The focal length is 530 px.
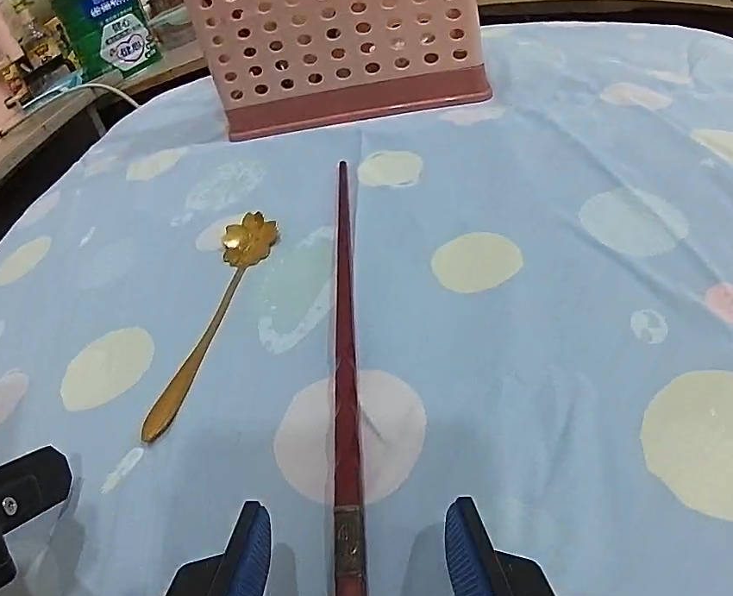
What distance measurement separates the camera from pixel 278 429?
0.160m

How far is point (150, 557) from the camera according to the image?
133 mm

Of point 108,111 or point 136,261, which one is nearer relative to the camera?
point 136,261

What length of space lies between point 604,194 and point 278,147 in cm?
19.7

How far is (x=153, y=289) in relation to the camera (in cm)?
23.9

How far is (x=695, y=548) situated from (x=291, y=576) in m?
0.103

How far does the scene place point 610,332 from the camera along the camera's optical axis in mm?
159

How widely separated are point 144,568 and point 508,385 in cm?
12.1

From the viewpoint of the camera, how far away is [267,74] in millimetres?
333

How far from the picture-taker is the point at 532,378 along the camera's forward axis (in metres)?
0.153

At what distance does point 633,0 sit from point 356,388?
25.87 inches

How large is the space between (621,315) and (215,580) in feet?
0.476

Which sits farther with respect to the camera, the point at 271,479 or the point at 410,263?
the point at 410,263

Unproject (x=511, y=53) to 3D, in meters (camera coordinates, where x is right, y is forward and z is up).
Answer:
(0.119, 0.403, 0.208)

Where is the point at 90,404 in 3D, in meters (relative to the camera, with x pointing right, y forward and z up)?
(-0.110, 0.189, -0.039)

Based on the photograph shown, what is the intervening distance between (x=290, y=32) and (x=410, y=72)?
81mm

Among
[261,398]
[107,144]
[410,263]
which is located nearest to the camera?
[261,398]

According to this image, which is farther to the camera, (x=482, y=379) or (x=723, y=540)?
(x=482, y=379)

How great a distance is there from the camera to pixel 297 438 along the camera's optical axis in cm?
15.5

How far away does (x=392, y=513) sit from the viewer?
13.0cm

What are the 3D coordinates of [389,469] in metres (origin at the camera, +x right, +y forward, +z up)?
(0.006, 0.140, -0.047)

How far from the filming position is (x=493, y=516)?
0.123 metres

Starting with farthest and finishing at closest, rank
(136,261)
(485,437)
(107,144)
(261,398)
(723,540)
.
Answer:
(107,144) → (136,261) → (261,398) → (485,437) → (723,540)
